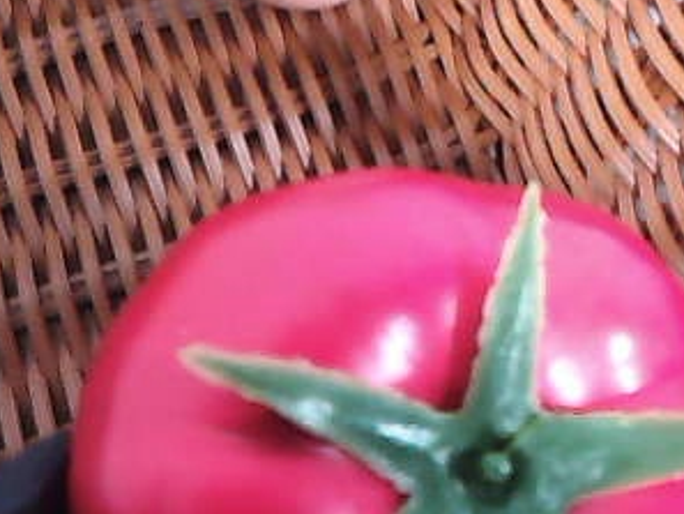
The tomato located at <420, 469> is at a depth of 9 centimetres.
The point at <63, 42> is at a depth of 19 centimetres.
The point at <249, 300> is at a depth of 11 centimetres.
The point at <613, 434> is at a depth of 9 centimetres.
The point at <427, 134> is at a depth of 19 centimetres.
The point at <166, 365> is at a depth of 11 centimetres.
